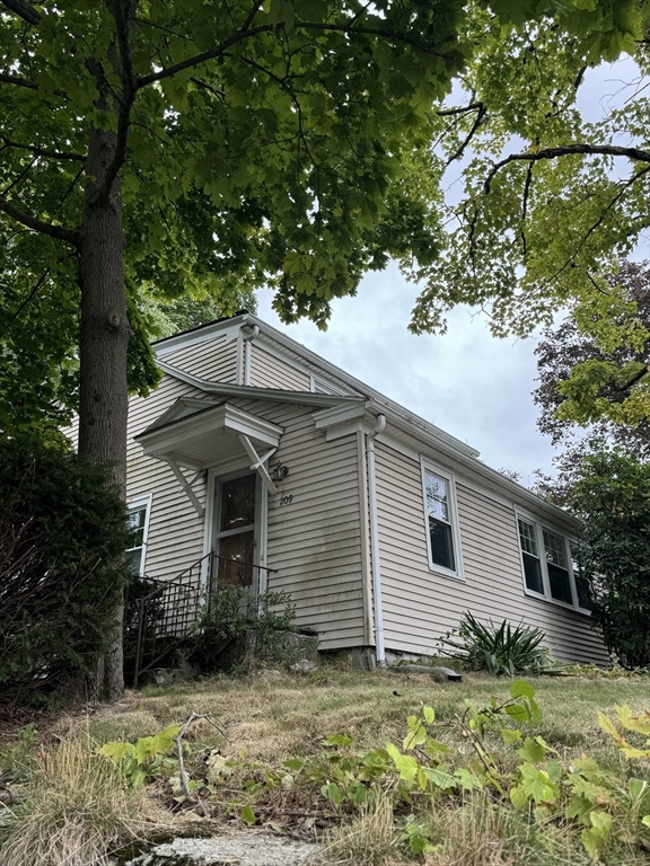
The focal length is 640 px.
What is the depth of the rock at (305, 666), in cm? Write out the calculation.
Edge pixels: (290, 667), (317, 667)
Physical size ≈ 32.6 cm
Size in the image = 317 - 290 = 27 px
Distance from the camera = focal length · physical size / size in the image = 640 · 32.6 / 27 = 772.7 cm
